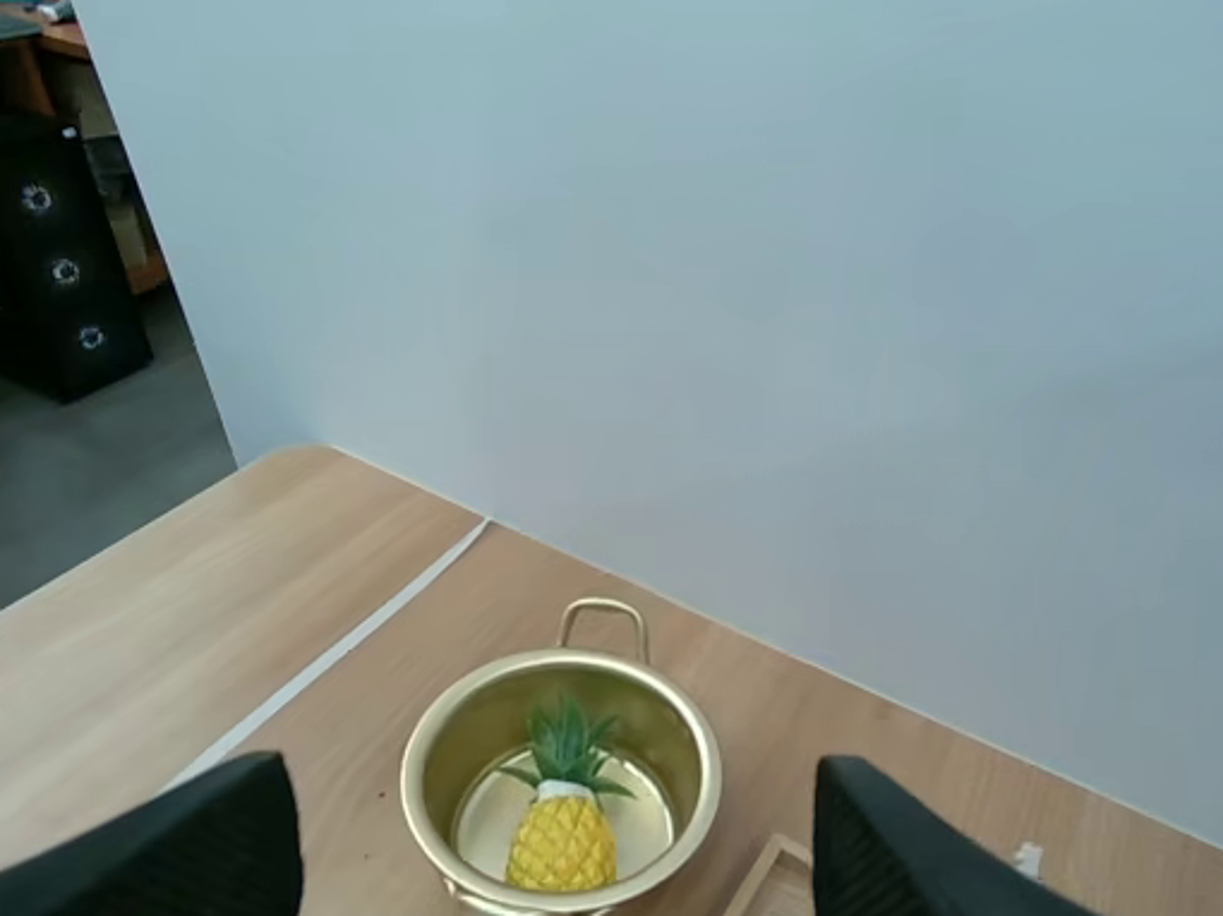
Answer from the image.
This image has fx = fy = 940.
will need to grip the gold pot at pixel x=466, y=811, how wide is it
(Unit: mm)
162mm

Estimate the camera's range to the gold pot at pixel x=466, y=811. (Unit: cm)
53.4cm

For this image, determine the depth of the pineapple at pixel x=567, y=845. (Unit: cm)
47.1cm

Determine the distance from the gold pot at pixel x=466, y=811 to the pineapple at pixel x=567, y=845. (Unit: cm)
9.0cm

